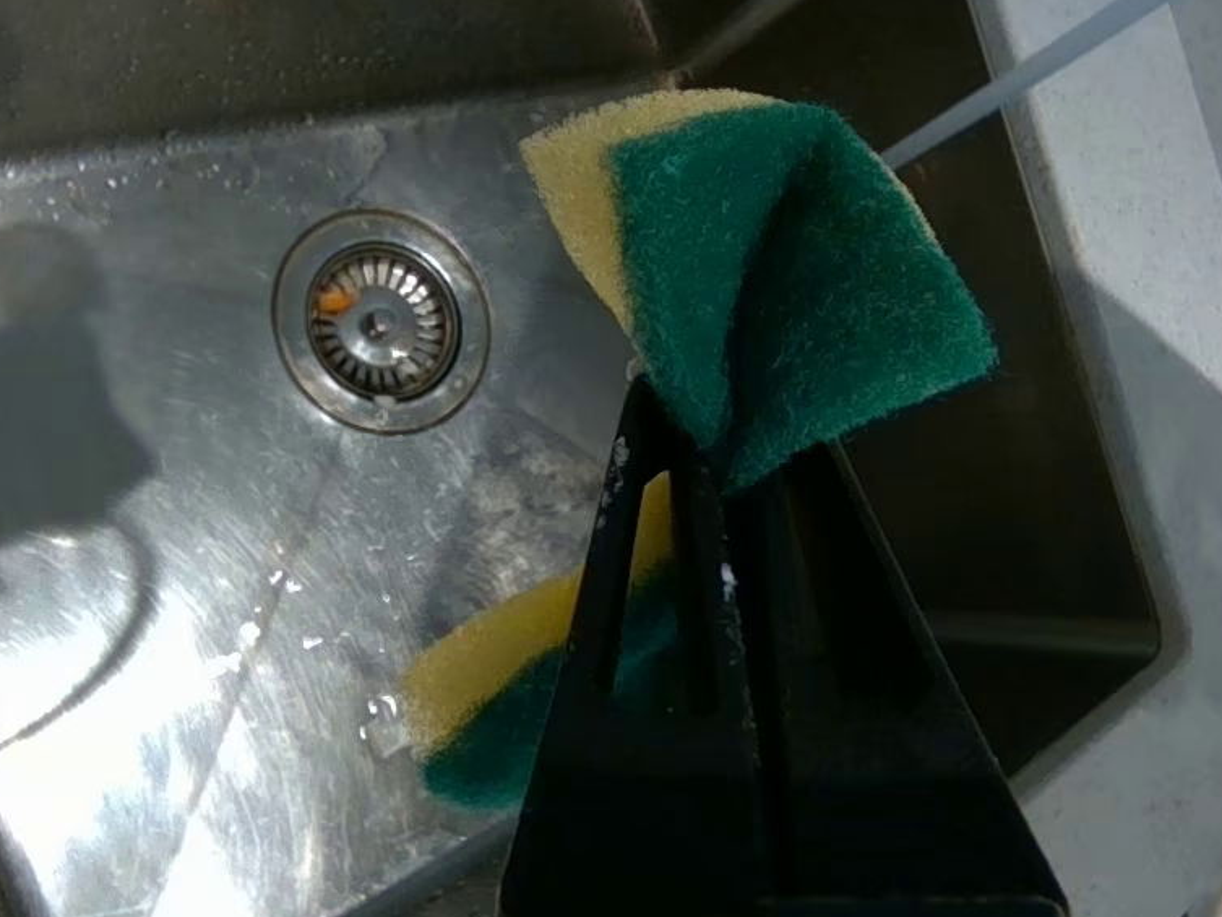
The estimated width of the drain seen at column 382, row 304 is 11.3 centimetres.
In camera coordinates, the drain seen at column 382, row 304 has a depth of 55.4 centimetres.
